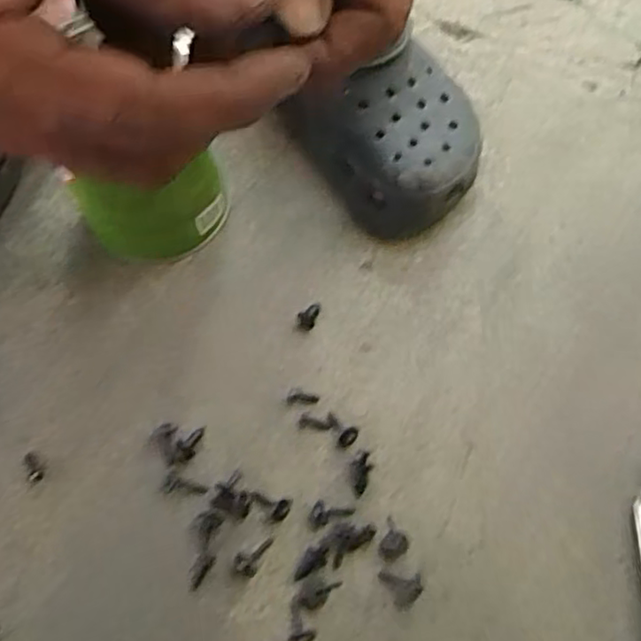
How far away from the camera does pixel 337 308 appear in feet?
1.568

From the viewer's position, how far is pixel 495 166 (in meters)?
0.525

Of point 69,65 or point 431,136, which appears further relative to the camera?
point 431,136

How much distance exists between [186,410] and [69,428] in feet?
0.256

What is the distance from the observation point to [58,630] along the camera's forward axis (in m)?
0.397

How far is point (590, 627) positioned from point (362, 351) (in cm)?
21.8

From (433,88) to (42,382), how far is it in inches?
13.81

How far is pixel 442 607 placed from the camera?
401 millimetres

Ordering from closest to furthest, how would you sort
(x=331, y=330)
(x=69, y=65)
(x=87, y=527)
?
1. (x=69, y=65)
2. (x=87, y=527)
3. (x=331, y=330)

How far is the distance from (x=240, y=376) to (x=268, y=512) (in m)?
0.092

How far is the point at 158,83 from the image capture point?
170 mm

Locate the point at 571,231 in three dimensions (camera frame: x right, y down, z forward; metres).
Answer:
(0.186, -0.066, 0.499)

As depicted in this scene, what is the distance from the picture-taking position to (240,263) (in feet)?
1.614

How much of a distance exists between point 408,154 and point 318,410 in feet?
0.627

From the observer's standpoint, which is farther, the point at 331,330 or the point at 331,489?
the point at 331,330

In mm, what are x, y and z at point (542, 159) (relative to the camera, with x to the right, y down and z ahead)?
(174, -126, 526)

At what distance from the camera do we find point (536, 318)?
1.554 feet

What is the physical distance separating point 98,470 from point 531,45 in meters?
0.489

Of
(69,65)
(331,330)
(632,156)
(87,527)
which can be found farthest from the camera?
(632,156)

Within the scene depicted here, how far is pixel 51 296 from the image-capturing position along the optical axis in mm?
479

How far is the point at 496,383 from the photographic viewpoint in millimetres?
456

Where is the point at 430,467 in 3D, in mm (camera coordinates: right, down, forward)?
(71, 94, 432)

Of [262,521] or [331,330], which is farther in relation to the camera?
[331,330]
